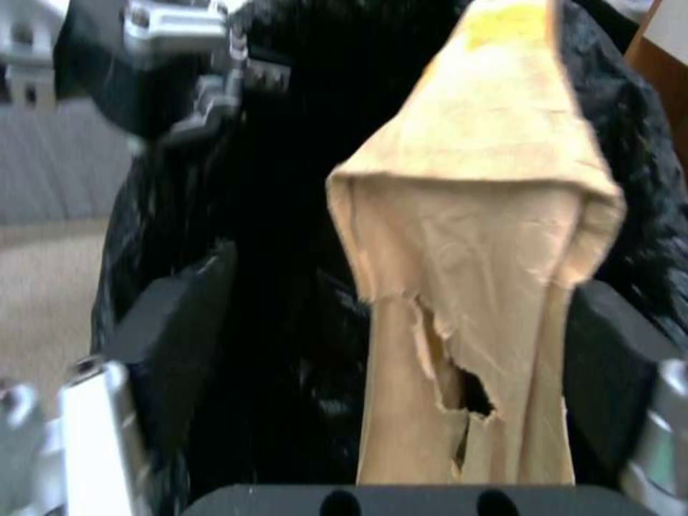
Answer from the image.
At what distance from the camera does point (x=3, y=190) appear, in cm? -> 52.3
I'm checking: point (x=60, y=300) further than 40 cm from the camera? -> Yes.
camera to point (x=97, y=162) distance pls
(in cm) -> 55.4
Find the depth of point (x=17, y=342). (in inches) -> 21.3
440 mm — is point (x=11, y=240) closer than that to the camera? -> No.
